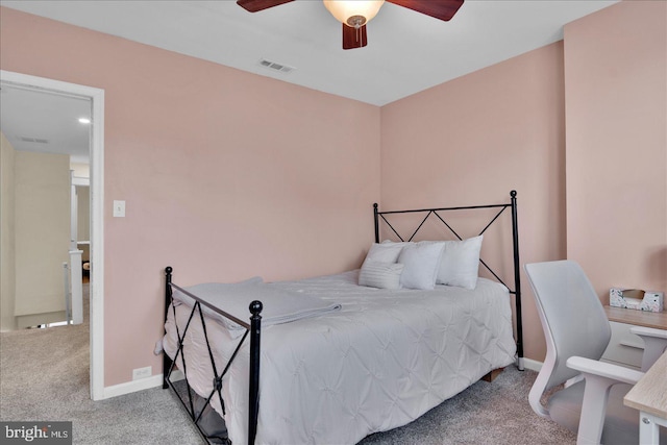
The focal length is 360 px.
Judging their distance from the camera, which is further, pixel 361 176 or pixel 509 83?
pixel 361 176

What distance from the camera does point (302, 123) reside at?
3471 millimetres

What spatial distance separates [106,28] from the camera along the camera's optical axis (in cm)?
243

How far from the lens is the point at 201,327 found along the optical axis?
1.99 m

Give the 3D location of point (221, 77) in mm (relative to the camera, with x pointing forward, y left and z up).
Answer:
(2975, 921, 1191)

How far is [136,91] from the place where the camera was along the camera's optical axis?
259 cm

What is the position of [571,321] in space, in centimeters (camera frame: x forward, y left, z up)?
(144, -95, -39)

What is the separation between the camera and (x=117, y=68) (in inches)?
99.6

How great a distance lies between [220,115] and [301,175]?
0.90 metres

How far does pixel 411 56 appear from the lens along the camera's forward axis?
2.88 m

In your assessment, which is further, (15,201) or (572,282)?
(15,201)

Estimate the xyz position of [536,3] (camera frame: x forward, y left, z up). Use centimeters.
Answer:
(221, -124, 134)

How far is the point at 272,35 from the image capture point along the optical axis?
2553 millimetres

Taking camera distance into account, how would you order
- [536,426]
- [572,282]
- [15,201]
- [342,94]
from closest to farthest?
[572,282] → [536,426] → [342,94] → [15,201]

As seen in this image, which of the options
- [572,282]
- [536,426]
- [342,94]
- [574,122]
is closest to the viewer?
[572,282]

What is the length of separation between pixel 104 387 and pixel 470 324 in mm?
2480

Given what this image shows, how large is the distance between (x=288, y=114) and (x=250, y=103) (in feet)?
1.24

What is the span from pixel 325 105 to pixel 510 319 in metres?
2.54

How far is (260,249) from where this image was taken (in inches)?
124

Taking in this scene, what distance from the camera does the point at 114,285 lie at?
2.49m

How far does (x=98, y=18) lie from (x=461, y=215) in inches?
122

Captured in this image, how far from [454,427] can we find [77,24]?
343cm

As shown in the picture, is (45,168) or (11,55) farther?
(45,168)
